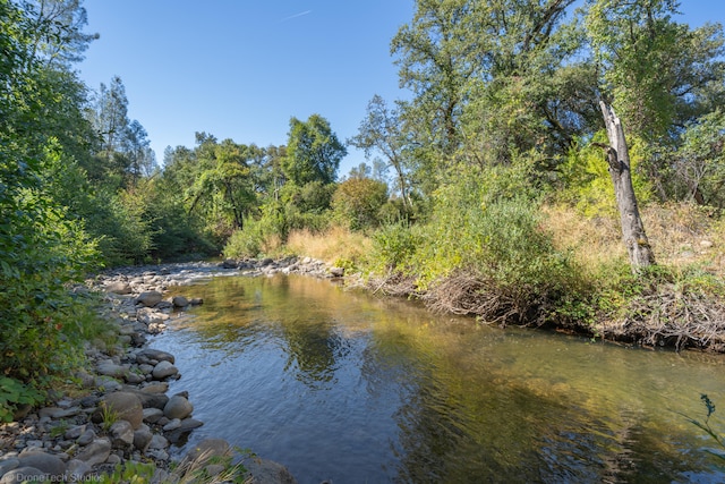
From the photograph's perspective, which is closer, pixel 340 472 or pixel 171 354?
pixel 340 472

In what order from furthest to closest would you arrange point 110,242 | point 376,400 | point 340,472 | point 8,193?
point 110,242
point 376,400
point 340,472
point 8,193

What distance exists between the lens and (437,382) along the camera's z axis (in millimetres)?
4957

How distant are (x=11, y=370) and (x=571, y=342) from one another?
298 inches

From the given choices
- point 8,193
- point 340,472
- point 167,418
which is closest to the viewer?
point 8,193

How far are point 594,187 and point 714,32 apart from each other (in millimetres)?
14614

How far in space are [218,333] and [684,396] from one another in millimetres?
7709

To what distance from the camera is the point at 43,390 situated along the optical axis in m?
3.09

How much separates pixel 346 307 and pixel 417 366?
425 centimetres

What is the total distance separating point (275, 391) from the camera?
4.83 m

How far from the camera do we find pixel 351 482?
310cm

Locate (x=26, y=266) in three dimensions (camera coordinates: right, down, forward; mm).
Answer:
(-2649, 197, 2740)

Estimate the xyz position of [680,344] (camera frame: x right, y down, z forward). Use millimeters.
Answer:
(5273, 1692, 5766)

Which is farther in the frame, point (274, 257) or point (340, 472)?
point (274, 257)

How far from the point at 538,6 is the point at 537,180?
7.66 metres

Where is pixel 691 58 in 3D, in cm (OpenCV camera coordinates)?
(1575, -878, 1662)

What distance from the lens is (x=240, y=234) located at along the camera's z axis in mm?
24312

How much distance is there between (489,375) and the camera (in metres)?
5.13

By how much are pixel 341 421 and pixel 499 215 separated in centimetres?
565

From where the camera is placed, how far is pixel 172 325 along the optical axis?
25.9 ft

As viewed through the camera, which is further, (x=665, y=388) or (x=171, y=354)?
(x=171, y=354)

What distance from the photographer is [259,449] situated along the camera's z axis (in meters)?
3.54

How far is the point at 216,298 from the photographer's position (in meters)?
10.9
